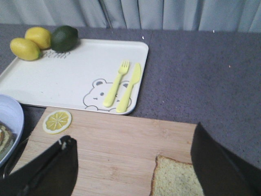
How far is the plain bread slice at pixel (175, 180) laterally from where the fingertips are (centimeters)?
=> Centering the tool tip on the plain bread slice at pixel (175, 180) calls for a sideways translation of 6.8 centimeters to the right.
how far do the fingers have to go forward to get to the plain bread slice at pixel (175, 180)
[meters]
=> In the pointing direction, the distance still to close between the jaws and the plain bread slice at pixel (175, 180) is 0.152 meters.
